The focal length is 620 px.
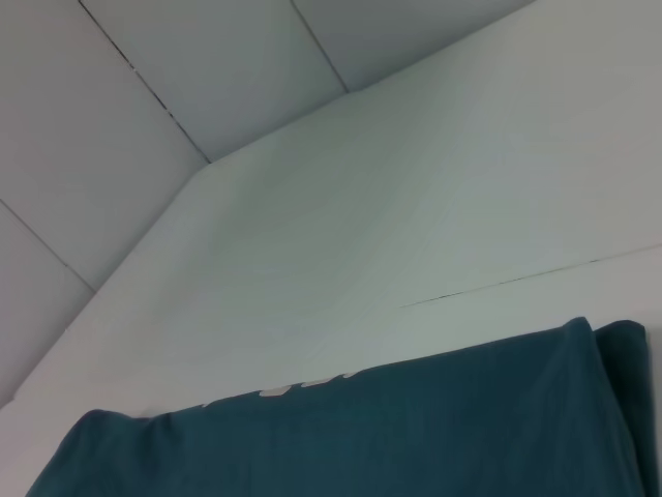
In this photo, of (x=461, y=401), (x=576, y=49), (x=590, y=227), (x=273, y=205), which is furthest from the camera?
(x=273, y=205)

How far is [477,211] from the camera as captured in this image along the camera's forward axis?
1.785 ft

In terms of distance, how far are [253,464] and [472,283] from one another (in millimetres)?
207

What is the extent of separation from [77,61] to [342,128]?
501 mm

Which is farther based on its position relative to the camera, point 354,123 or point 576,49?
point 354,123

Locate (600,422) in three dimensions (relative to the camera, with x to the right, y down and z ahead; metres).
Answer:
(0.131, 0.085, 0.315)

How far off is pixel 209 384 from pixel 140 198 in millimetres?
663

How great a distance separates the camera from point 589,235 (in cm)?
43.8

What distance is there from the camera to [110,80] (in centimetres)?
114.5

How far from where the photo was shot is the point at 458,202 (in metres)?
0.574

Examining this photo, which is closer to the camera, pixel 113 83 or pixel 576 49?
pixel 576 49

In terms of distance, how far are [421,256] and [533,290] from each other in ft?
0.426

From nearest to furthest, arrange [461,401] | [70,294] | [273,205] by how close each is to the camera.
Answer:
[461,401]
[273,205]
[70,294]

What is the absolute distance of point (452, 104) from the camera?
76.6cm

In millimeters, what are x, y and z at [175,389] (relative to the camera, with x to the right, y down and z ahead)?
(-157, 135, 615)

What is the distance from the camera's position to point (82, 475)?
1.886 feet

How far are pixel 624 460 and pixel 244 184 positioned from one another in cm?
80.8

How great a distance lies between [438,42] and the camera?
96.2cm

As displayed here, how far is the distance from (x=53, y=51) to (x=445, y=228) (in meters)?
0.824

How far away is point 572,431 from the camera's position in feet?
1.049

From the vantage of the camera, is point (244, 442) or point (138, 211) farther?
point (138, 211)

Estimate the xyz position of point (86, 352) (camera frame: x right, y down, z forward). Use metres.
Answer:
(-0.334, 0.136, 0.845)

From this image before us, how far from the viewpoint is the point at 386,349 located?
46.9cm
